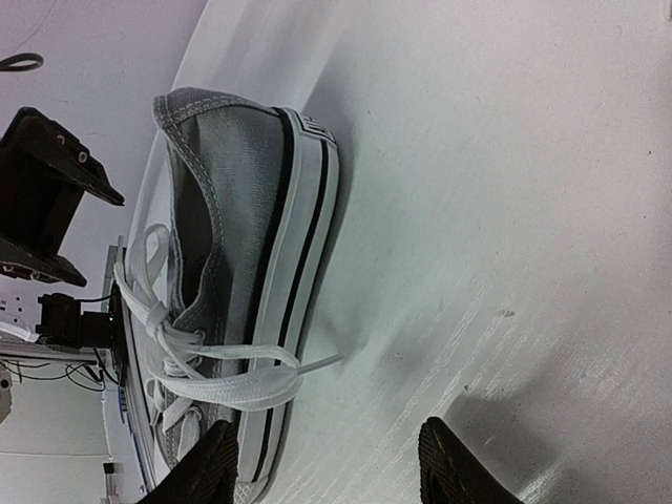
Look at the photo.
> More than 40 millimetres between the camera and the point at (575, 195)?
Yes.
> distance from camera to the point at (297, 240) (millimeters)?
138
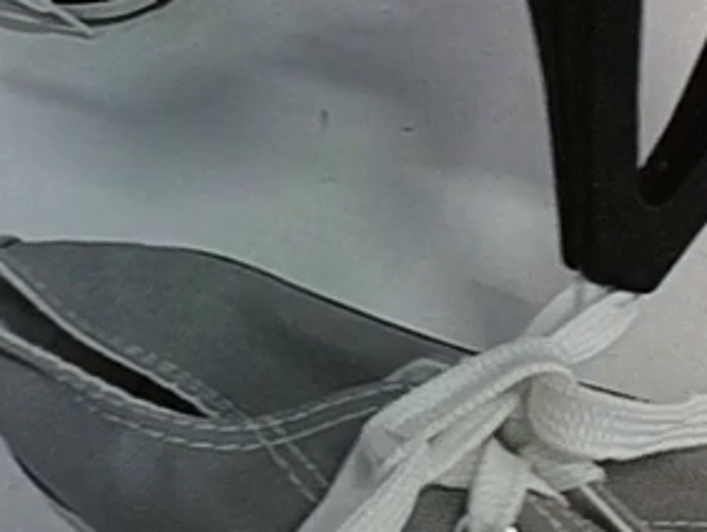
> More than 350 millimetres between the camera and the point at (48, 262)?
No.
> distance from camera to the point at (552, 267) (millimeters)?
195
